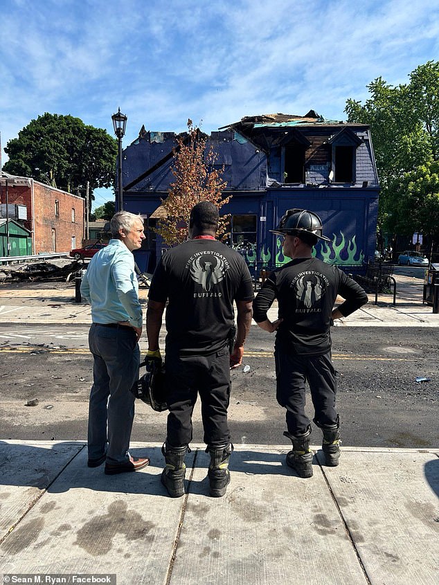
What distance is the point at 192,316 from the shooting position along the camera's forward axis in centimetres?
292

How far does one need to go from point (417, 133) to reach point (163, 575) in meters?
38.9

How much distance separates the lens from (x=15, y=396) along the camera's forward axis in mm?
5422

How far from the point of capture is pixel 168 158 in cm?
2070

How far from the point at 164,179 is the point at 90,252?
12981mm

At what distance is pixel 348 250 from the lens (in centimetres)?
2103

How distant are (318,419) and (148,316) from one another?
1.64 meters

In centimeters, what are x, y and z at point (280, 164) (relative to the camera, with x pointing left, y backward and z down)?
(-309, -2108, -653)

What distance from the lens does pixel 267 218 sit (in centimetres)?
2105

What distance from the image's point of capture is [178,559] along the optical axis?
7.80ft

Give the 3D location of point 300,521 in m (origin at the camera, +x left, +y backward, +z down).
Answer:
(-0.54, -2.73, 1.51)

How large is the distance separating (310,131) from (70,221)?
1430 inches

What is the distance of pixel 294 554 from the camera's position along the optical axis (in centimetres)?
243

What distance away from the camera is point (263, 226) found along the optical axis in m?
21.2

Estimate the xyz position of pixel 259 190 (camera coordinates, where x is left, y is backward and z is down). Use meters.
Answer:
(-1.99, -20.62, -5.07)

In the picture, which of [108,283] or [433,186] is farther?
[433,186]

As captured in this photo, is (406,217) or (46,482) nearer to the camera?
(46,482)

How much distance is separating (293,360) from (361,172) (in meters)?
19.9

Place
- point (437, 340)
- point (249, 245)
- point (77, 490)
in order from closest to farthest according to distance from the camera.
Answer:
point (77, 490) → point (437, 340) → point (249, 245)

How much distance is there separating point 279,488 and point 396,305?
12.8 meters

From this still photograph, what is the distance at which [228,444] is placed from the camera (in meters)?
3.07

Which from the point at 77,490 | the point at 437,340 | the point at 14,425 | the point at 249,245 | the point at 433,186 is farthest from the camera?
the point at 433,186

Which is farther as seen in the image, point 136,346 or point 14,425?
point 14,425
